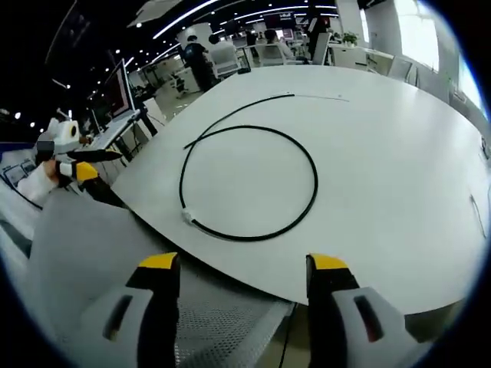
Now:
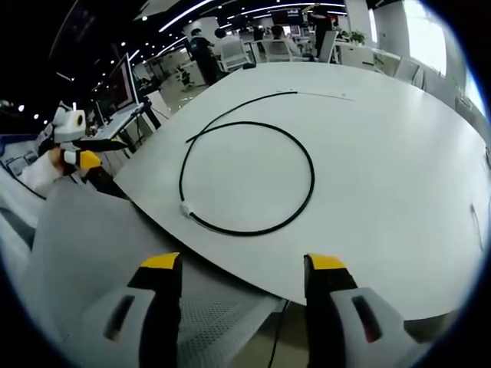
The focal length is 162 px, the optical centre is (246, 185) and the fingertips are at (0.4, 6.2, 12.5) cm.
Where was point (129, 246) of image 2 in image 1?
[129, 255]
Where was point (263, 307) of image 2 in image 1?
[275, 313]
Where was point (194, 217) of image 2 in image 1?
[197, 224]
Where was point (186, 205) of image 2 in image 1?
[188, 212]
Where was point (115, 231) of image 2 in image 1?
[114, 241]
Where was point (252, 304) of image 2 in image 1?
[262, 310]
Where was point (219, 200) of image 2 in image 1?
[221, 205]
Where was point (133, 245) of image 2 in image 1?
[132, 253]
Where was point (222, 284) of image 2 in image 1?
[228, 290]
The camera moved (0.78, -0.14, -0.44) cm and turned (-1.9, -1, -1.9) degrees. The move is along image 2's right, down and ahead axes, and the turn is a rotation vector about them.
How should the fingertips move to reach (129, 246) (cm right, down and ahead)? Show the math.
Same point in image 1: (129, 255)
Lens distortion: too large to triangulate
Estimated depth: about 21.3 cm
Right of the camera: about -20.4 cm
Down from the camera: about 10.8 cm
From the fingertips = (right, down, depth) - fingertips = (-20.4, 10.8, 21.3) - (0.4, 6.2, 12.5) = (-20.8, 4.6, 8.8) cm
Between the fingers? no
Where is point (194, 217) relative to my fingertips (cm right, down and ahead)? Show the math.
Same point in image 1: (197, 224)
Lens distortion: small
Without the rotation = (197, 224) rotated by (1.9, 1, 1.9) degrees = (199, 217)
Parallax in x = 199 - 194 = 5 px, too small to triangulate
Estimated depth: about 27.5 cm
Right of the camera: about -9.1 cm
Down from the camera: about 5.8 cm
From the fingertips = (right, down, depth) - fingertips = (-9.1, 5.8, 27.5) - (0.4, 6.2, 12.5) = (-9.5, -0.4, 15.0) cm
Between the fingers? no
